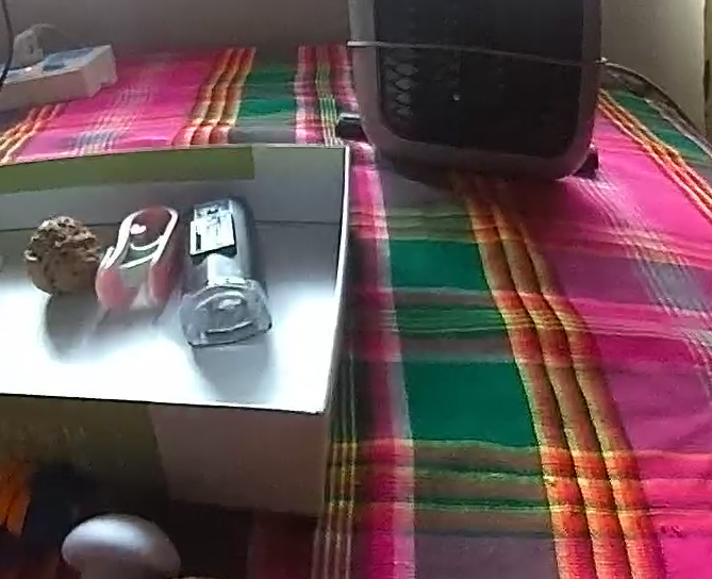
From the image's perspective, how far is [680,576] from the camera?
143mm

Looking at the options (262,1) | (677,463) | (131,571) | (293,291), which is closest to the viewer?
(131,571)

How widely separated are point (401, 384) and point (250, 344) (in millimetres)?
49

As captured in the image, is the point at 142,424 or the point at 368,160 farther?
the point at 368,160

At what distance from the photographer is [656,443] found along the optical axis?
181mm

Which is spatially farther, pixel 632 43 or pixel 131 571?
pixel 632 43

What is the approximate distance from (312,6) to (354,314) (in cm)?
45.9

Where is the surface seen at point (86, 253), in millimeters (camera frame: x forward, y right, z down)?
(218, -93, -15)

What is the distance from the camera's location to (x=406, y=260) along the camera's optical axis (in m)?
0.254

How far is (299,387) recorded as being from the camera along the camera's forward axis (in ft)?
0.619

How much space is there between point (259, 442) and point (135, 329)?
93mm

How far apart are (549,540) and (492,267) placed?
12.2 centimetres

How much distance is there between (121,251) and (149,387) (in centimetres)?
5.9

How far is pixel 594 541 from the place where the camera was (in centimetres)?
15.1

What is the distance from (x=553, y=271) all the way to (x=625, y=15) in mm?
486

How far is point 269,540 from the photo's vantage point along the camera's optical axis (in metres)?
0.147

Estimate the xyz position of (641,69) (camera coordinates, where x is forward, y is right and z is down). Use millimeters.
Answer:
(615, 305, -239)

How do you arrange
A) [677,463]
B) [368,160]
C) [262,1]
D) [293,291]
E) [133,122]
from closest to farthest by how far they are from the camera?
[677,463], [293,291], [368,160], [133,122], [262,1]

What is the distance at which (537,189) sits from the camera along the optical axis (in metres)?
0.314

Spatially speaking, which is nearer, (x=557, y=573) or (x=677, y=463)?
(x=557, y=573)

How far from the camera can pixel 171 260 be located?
0.746 ft

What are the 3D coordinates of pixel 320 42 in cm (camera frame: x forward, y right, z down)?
(59.9, -2.1, -23.7)

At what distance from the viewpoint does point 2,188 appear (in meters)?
0.260
